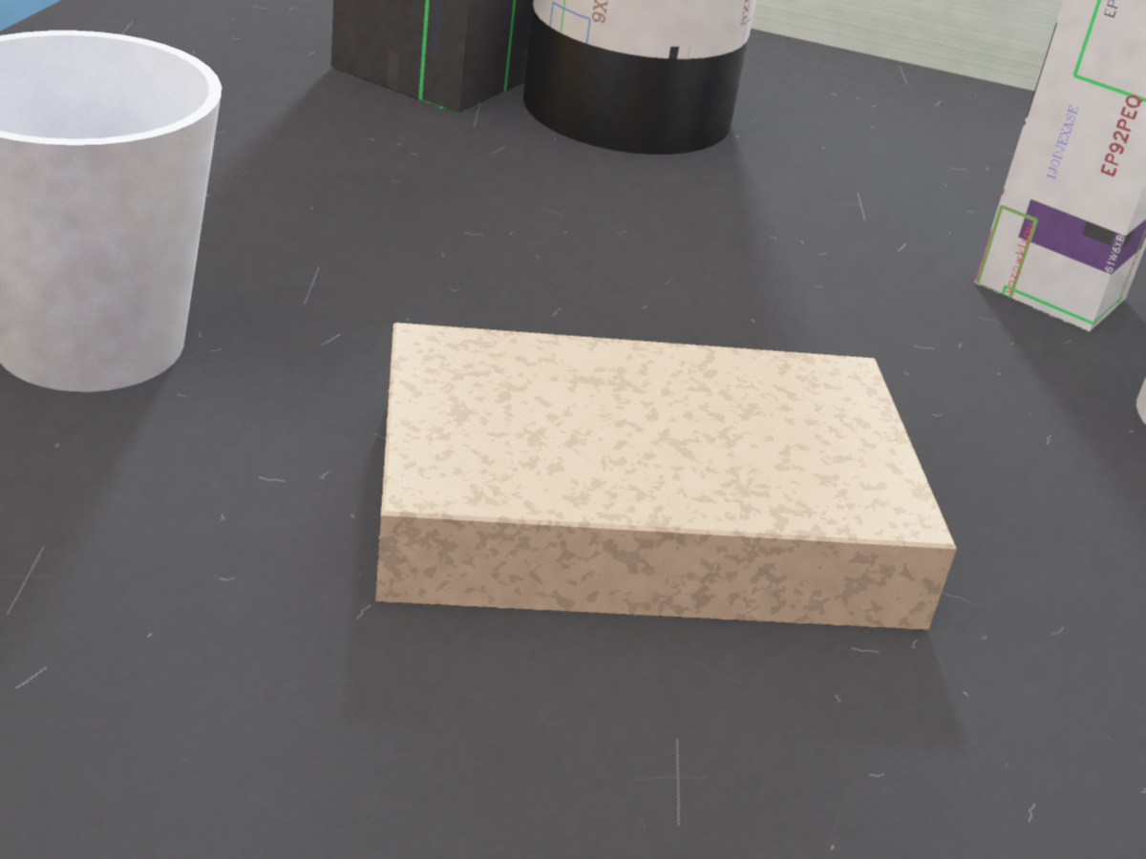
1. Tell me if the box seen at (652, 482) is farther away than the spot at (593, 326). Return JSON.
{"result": false}
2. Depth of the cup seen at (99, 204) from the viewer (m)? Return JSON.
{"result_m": 0.375}
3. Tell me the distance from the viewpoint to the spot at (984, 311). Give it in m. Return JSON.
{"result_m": 0.521}
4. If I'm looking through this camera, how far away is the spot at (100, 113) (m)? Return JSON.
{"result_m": 0.428}
